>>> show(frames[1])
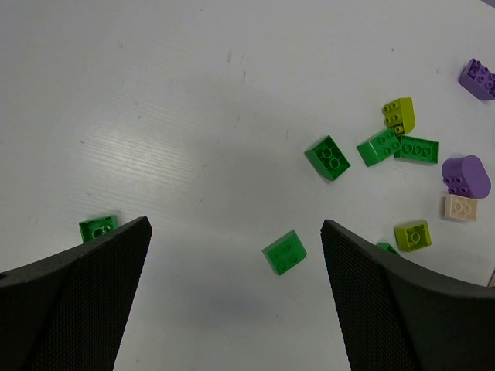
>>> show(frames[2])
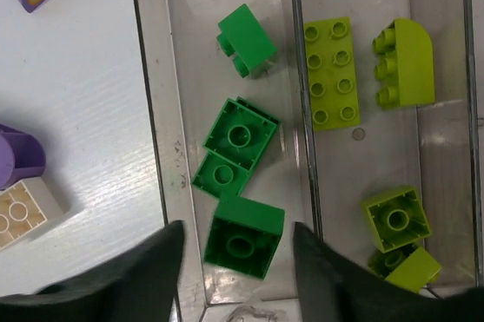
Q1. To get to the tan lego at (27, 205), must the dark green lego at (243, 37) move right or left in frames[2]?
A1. Left.

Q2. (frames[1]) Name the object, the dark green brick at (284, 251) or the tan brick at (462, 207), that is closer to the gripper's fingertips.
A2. The dark green brick.

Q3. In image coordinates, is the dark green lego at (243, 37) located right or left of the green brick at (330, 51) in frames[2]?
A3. Left.

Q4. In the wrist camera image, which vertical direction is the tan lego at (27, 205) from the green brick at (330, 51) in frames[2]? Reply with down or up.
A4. Down.

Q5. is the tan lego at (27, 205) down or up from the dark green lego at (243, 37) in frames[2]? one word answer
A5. Down.

